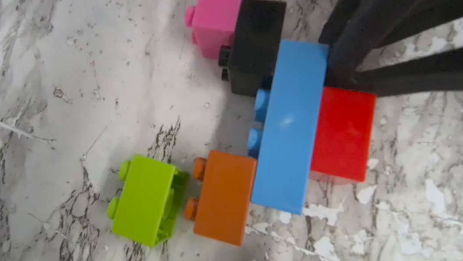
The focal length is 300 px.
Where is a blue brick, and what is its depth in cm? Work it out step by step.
Pixel: (286, 137)
Edge pixels: (270, 207), (298, 42)
Size in the image = √((298 − 270)² + (207 − 42)²) = 167 px
True size ≈ 6.2 cm
Depth = focal length × true size ÷ size in the image = 300 × 6.2 ÷ 167 = 11.1 cm
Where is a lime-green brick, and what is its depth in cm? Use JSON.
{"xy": [146, 208], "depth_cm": 12.2}
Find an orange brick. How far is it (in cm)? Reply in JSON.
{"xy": [218, 212], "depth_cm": 11.5}
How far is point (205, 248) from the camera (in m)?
0.144
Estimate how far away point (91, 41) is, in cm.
17.7
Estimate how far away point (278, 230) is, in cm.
13.9
